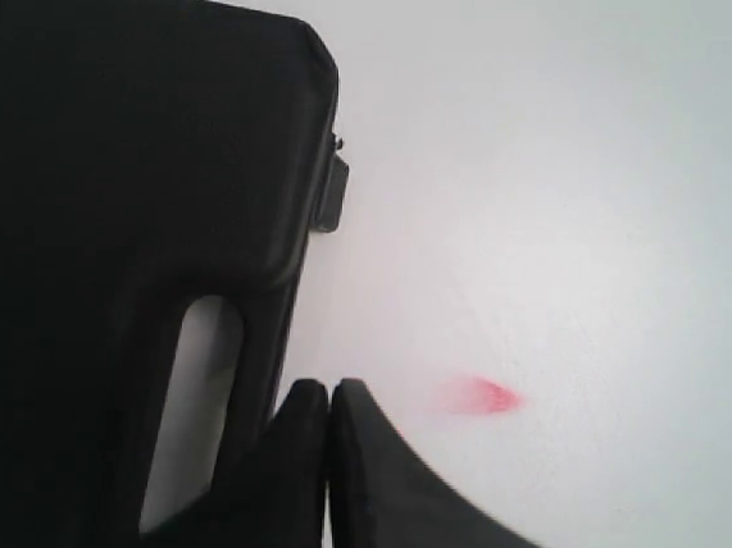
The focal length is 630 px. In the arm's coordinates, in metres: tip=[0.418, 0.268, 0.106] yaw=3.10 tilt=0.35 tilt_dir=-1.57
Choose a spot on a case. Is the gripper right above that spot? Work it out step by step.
Case: pixel (66, 256)
Spot straight below the gripper: (323, 367)
Offset right in the image ≈ -0.078 m
Offset up in the image ≈ 0.039 m
Image right, in the arm's axes = (cos(yaw), sin(yaw)) = (cos(3.10), sin(3.10)) = (-0.999, 0.042)
Image up, in the arm's axes = (-sin(yaw), cos(yaw)) = (-0.042, -0.999)
Move = offset right * image right + offset up * image up = -0.078 * (-0.999, 0.042) + 0.039 * (-0.042, -0.999) = (0.076, -0.042) m
Goal = tip + move = (0.418, 0.268) + (0.076, -0.042) = (0.494, 0.226) m
Length of the move = sqrt(0.076^2 + (-0.042)^2) = 0.087 m
Lined up (within 0.02 m)? 0.087 >= 0.02, so no
